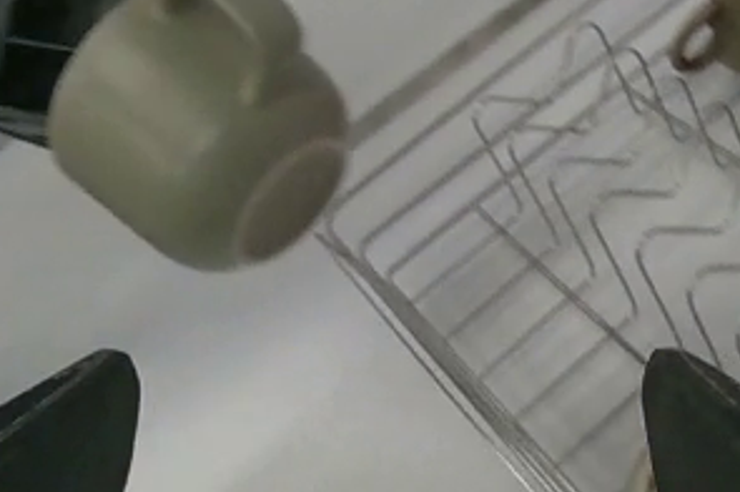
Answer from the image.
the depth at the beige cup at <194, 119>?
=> 22.5 cm
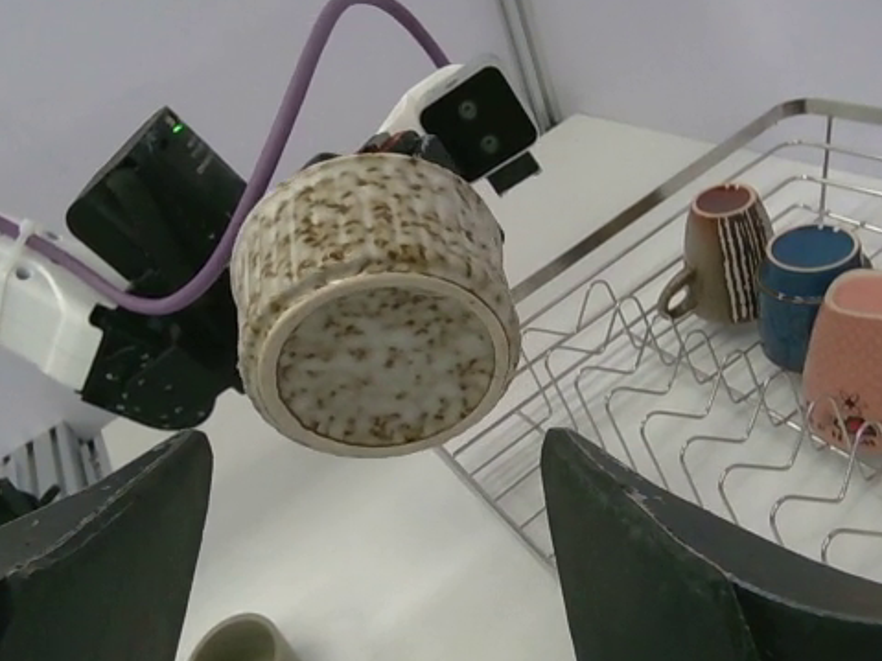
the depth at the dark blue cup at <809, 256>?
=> 43.1 cm
